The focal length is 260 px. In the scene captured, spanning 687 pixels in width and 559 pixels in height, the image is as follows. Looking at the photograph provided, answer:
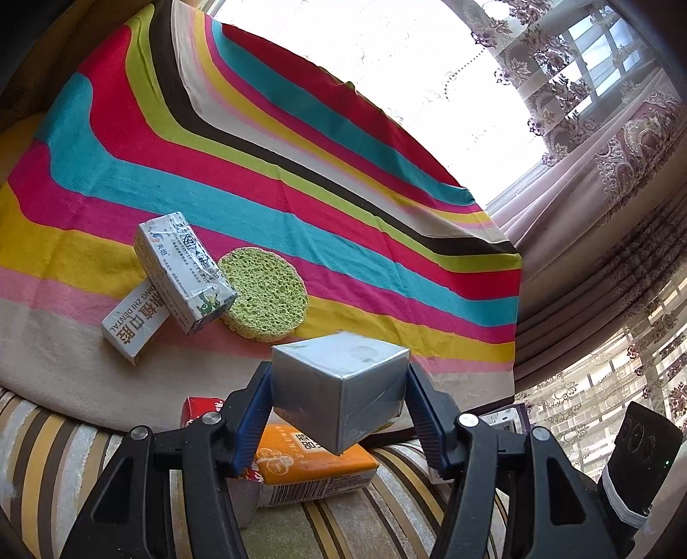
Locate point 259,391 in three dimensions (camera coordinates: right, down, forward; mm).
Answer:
(-30, 35, 93)

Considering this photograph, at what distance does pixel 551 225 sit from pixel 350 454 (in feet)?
2.309

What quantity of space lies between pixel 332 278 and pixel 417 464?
0.197 metres

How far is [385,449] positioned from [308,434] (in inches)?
5.67

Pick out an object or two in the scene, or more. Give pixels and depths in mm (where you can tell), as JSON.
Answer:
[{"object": "rainbow cloth", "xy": [301, 172], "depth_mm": 368}, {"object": "green sponge", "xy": [266, 295], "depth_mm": 193}, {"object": "orange packet", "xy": [314, 465], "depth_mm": 116}, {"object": "grey cube box", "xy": [339, 391], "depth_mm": 79}, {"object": "curtains", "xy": [601, 194]}, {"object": "striped sofa cushion", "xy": [65, 465]}]

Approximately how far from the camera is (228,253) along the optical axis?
0.189 metres

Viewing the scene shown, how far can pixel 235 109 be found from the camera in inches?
13.18

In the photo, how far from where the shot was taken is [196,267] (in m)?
0.137

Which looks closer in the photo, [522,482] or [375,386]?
[522,482]

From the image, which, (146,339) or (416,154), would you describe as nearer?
(146,339)

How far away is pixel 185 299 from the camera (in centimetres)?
12.4

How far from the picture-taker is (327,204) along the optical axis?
361 mm

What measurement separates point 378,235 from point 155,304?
1.124 ft

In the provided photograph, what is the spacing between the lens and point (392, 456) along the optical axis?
187 mm

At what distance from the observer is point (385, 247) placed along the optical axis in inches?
15.86

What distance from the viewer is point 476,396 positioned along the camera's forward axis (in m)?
0.349

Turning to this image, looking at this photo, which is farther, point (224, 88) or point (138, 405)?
point (224, 88)

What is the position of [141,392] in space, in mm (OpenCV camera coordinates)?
(-112, 54, 113)
